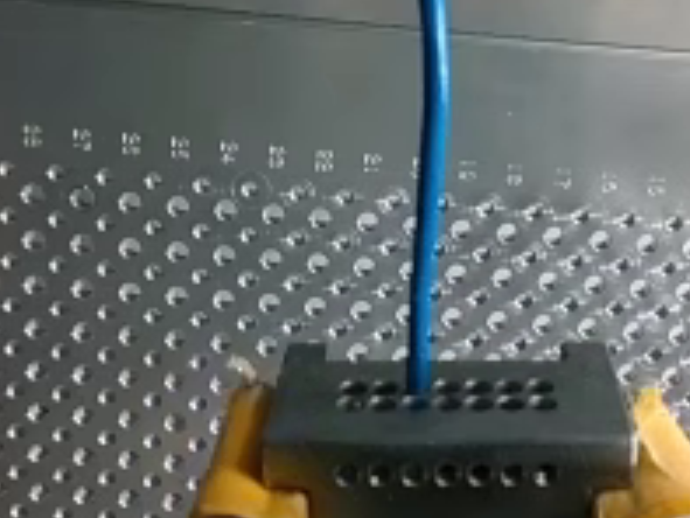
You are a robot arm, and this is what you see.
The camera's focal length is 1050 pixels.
[INFO] camera depth of pixel 50,75: 43.9 cm
[INFO] pixel 348,8 z distance from camera: 42.3 cm
[INFO] straight-line distance pixel 583,201 to pixel 162,159: 17.7 cm
[INFO] pixel 583,201 camera range: 43.8 cm
[INFO] pixel 162,159 camera range: 44.6 cm
